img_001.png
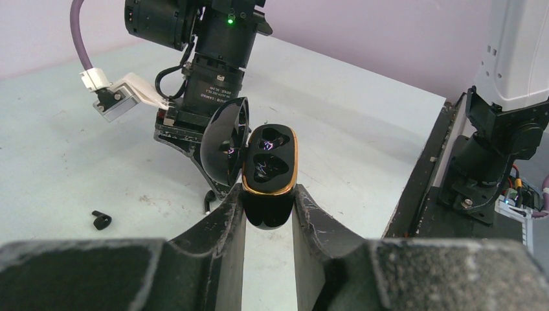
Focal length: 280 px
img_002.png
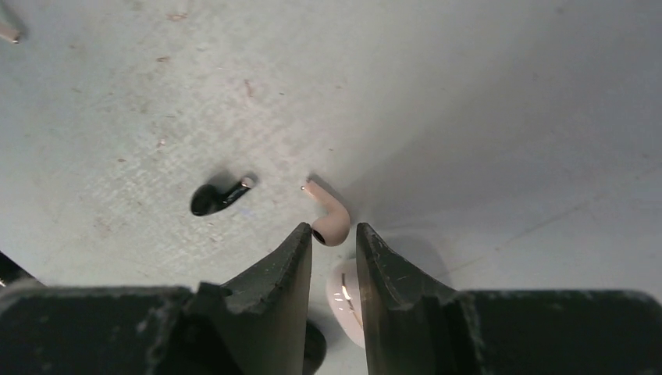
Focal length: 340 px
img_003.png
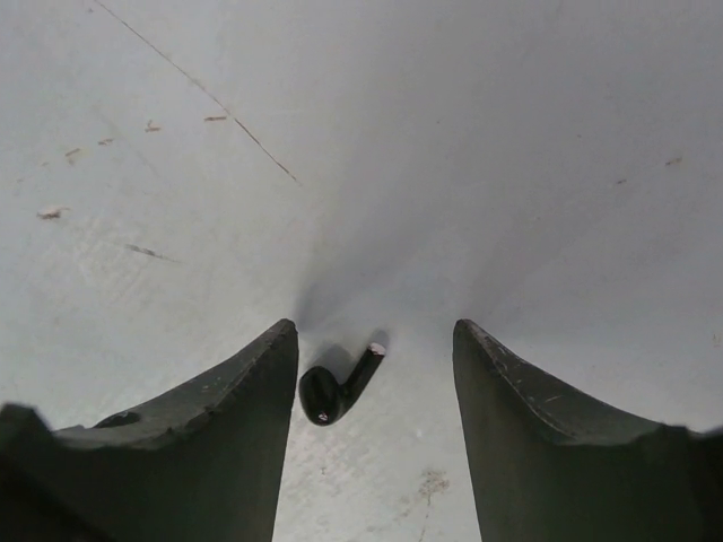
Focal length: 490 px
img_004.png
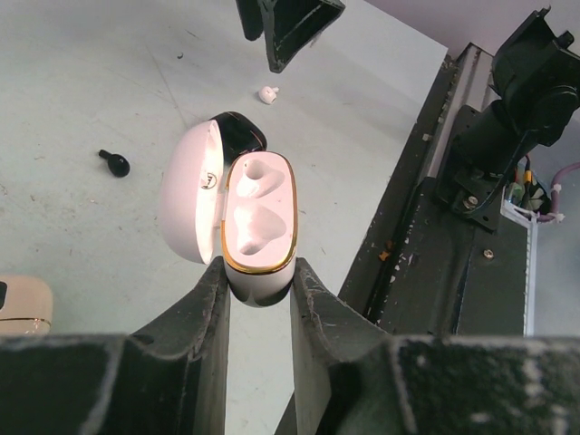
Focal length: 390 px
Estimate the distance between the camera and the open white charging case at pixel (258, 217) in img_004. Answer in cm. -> Roughly 11.9cm
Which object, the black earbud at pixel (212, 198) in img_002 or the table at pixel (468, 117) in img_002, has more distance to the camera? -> The black earbud
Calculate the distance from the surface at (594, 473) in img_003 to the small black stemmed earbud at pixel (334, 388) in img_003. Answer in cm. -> Roughly 10.9cm
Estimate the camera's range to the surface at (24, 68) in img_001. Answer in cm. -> Roughly 54.4cm
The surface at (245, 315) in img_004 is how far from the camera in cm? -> Roughly 26.4cm
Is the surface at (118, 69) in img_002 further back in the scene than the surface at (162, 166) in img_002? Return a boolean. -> False
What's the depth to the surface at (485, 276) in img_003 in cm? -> Roughly 14.5cm
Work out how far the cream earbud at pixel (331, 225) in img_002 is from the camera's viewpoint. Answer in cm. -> Roughly 14.8cm
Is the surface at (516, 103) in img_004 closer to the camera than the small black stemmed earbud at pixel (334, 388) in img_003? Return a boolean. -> False
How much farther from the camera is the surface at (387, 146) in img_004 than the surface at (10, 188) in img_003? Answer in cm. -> 27.5cm
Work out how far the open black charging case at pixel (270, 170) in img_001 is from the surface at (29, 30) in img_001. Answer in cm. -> Roughly 66.6cm
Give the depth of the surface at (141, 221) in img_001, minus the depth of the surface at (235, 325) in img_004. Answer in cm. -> 7.0cm
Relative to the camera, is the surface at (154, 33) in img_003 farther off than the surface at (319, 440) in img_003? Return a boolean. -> False
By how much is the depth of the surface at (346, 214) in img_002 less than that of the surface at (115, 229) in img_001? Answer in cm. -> 16.5cm
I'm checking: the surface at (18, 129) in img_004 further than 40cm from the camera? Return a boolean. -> False
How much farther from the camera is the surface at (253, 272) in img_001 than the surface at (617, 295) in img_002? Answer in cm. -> 26.1cm
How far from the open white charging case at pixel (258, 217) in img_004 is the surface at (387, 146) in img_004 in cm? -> Roughly 33.6cm
